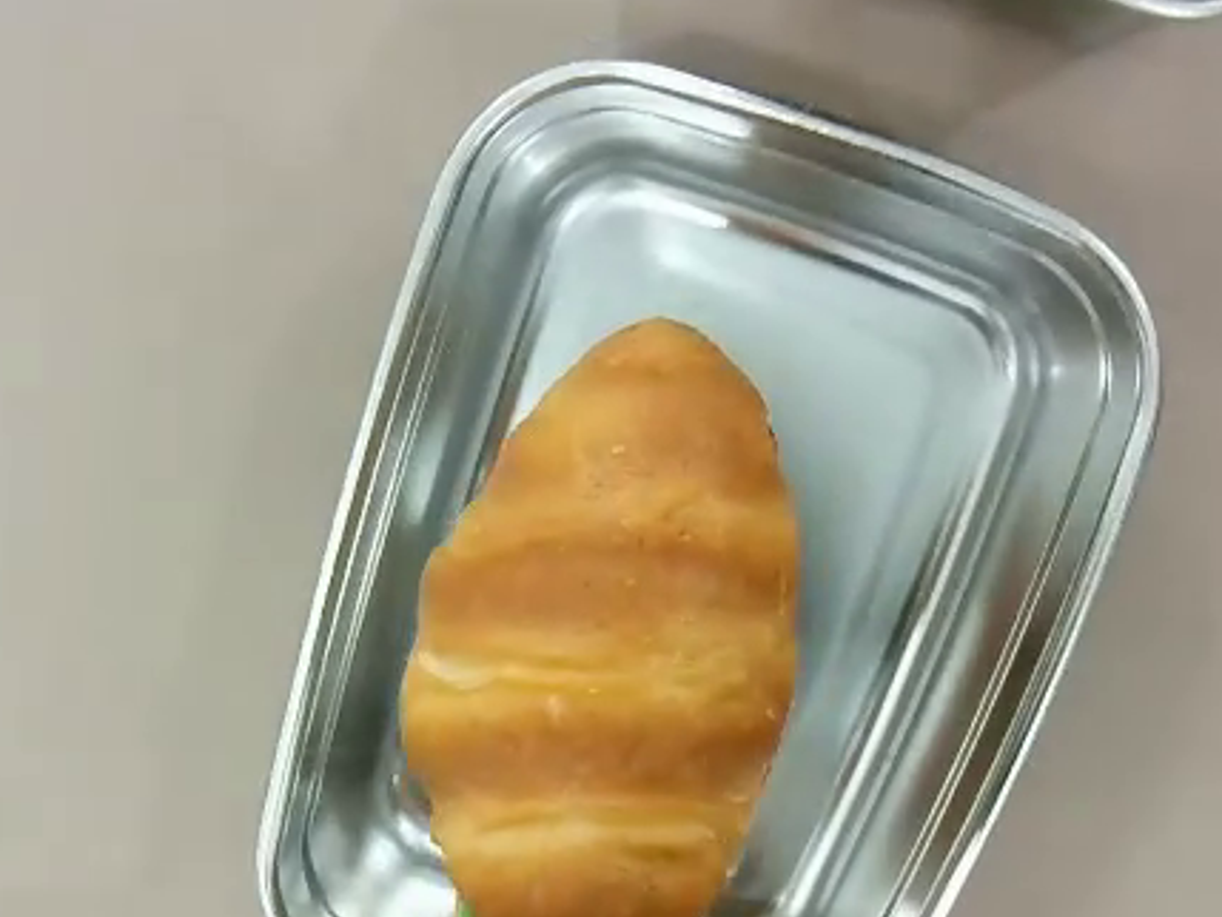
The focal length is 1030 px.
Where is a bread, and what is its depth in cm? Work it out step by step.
Location: (599, 673)
Opposite edges: (422, 607), (780, 733)
Size in pixels = √((780 - 422)² + (733 - 607)²) = 380 px
True size ≈ 4.4 cm
Distance from the camera = focal length × true size / size in pixels = 1030 × 4.4 / 380 = 11.9 cm
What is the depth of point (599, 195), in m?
0.204
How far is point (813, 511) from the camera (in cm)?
21.5
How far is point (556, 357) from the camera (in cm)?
21.4
